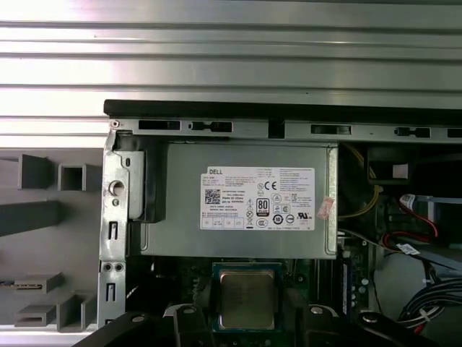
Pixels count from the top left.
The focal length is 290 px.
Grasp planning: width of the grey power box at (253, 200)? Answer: Approx. 7.6 centimeters.
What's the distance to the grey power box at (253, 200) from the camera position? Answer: Approx. 19.4 centimeters.
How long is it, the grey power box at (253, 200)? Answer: Approx. 11.5 centimeters.
